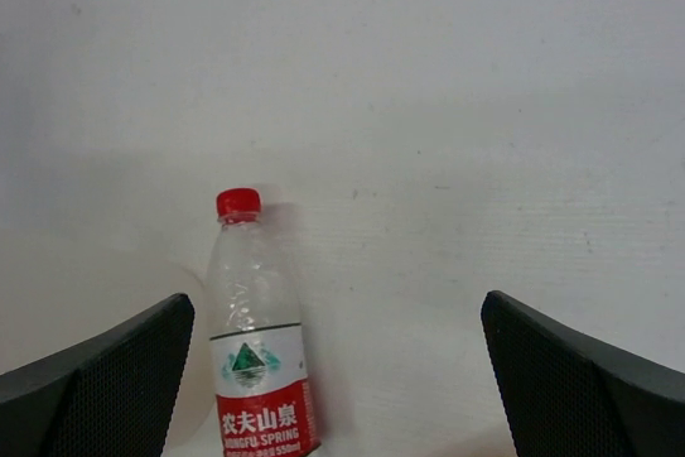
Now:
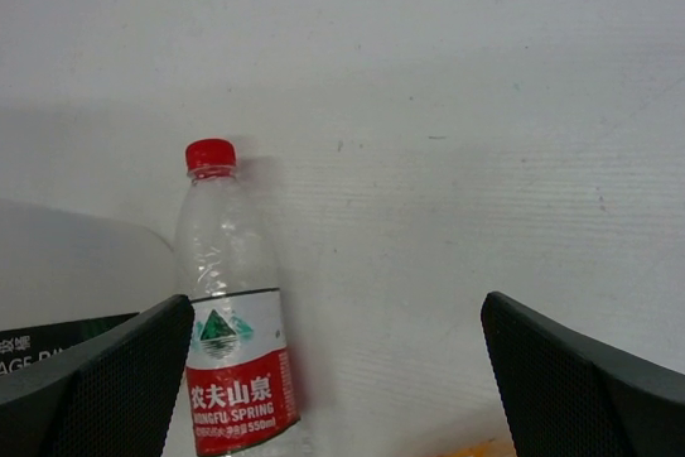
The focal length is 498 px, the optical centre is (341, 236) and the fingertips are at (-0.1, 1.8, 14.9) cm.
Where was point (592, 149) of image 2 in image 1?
[579, 200]
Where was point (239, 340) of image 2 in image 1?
[267, 370]
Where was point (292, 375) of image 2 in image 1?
[313, 403]
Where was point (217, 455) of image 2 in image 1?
out of view
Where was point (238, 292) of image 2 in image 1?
[265, 327]
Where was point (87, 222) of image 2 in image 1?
[128, 263]
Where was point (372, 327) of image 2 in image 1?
[387, 358]
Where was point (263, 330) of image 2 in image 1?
[288, 361]
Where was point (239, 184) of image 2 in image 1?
[263, 228]
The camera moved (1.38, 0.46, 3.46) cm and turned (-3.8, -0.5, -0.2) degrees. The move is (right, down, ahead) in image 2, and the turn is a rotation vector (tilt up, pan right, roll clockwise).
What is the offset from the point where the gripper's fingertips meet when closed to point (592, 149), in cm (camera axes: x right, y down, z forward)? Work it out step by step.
Match in image 1: (579, 200)
Lens distortion: small
Corrected for the turn = (579, 200) rotated by (3.8, 0.5, 0.2) degrees = (586, 167)
Disparity in y = 167 - 149 = 18 px
Pixels from centre = 167 - 236 = -69 px
Depth = (focal length * move down - pixels from centre * move ahead) / disparity = (498 * 0.46 - (-69) * 3.46) / 18 = (229.08 - (-238.74)) / 18 = 467.82 / 18 = 26.0 cm
Right of the camera = (x - centre x) * depth / focal length = (592 - 341) * 26.0 / 498 = 13.1 cm
Down from the camera = (y - centre y) * depth / focal length = (149 - 236) * 26.0 / 498 = -4.5 cm
Offset = (right, down, depth) - fingertips = (13.1, -4.5, 26.0) - (-0.1, 1.8, 14.9) = (13.2, -6.3, 11.1) cm
Would the fingertips close on that exact spot? no
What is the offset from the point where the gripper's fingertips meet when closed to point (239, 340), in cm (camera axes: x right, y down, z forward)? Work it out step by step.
Match in image 1: (267, 370)
Lens distortion: small
Corrected for the turn = (267, 370) rotated by (3.8, 0.5, 0.2) degrees = (272, 335)
Disparity in x = 272 - 239 = 33 px
Pixels from centre = 272 - 341 = -69 px
Depth = (focal length * move right - pixels from centre * move ahead) / disparity = (498 * 1.38 - (-69) * 3.46) / 33 = (687.24 - (-238.74)) / 33 = 925.98 / 33 = 28.1 cm
Right of the camera = (x - centre x) * depth / focal length = (239 - 341) * 28.1 / 498 = -5.8 cm
Down from the camera = (y - centre y) * depth / focal length = (340 - 236) * 28.1 / 498 = 5.9 cm
Offset = (right, down, depth) - fingertips = (-5.8, 5.9, 28.1) - (-0.1, 1.8, 14.9) = (-5.7, 4.1, 13.2) cm
Would the fingertips close on that exact spot? no
